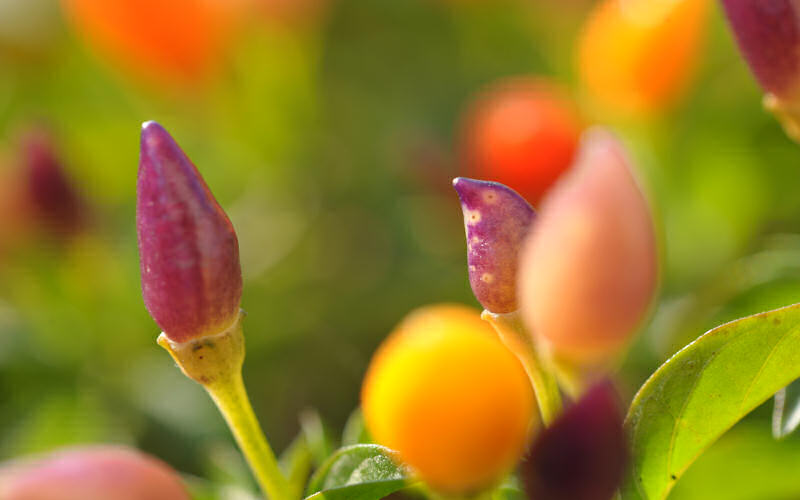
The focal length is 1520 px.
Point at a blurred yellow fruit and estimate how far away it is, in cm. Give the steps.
Pixel: (448, 399)
Edge pixels: (408, 315), (490, 483)
Span in pixels = √((490 - 408)² + (483 - 315)²) = 187 px
Actual span ≈ 1.5 cm
Depth = focal length × actual span / span in pixels = 1520 × 1.5 / 187 = 12.2 cm
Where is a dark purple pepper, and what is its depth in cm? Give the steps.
Pixel: (184, 243)
Edge pixels: (156, 123), (204, 333)
Span in pixels = √((204 - 156)² + (333 - 123)²) = 215 px
Actual span ≈ 2.0 cm
Depth = focal length × actual span / span in pixels = 1520 × 2.0 / 215 = 14.1 cm
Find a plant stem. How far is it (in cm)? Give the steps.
Pixel: (528, 361)
Edge pixels: (501, 314), (558, 414)
Span in pixels = √((558 - 501)² + (414 - 314)²) = 115 px
Actual span ≈ 1.1 cm
Depth = focal length × actual span / span in pixels = 1520 × 1.1 / 115 = 14.5 cm
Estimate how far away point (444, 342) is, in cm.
12.4
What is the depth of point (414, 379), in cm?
12.4
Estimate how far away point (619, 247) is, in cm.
12.7
